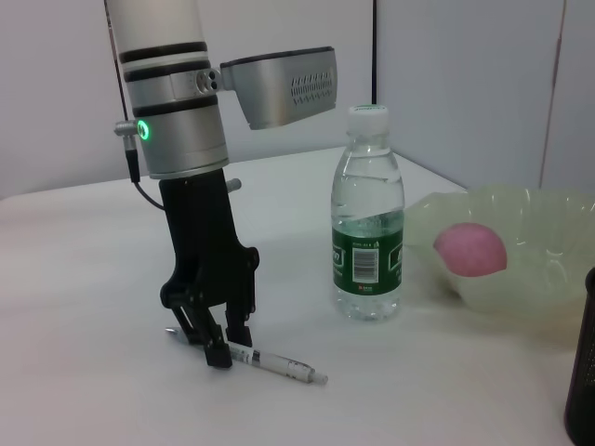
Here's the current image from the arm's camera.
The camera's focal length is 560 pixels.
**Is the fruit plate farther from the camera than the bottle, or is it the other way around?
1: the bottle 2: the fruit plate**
2: the fruit plate

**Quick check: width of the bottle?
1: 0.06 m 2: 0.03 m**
1: 0.06 m

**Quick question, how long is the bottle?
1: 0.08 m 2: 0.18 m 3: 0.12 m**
2: 0.18 m

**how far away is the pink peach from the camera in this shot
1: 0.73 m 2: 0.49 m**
2: 0.49 m

